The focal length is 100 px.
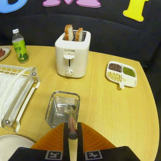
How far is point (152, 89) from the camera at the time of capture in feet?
2.364

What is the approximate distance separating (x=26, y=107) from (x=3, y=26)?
727 mm

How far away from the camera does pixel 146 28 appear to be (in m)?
0.509

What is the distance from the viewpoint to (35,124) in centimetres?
26.1

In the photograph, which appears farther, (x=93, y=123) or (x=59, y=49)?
(x=59, y=49)

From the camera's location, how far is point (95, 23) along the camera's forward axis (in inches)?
20.62

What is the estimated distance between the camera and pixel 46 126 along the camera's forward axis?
262mm

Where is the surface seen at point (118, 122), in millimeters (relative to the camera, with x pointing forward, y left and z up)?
(288, -124, -152)

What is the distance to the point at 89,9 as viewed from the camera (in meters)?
0.453

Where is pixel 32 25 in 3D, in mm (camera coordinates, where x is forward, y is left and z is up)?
(521, 300, 418)

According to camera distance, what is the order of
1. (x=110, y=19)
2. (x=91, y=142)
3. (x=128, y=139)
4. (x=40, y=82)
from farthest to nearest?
(x=110, y=19), (x=40, y=82), (x=128, y=139), (x=91, y=142)

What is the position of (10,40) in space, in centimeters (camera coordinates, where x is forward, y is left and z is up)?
(60.6, 53.2, 36.4)

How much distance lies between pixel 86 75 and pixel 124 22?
1.541ft

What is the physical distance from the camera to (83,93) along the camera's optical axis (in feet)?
1.188

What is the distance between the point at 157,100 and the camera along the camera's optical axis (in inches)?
25.69

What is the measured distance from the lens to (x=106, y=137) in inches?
9.82

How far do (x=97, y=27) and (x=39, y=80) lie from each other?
0.486m

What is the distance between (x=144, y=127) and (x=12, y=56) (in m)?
0.763

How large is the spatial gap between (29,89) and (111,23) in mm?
608

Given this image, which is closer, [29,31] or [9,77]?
[9,77]

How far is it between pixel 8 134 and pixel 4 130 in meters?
0.020

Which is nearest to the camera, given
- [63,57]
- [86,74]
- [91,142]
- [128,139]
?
[91,142]
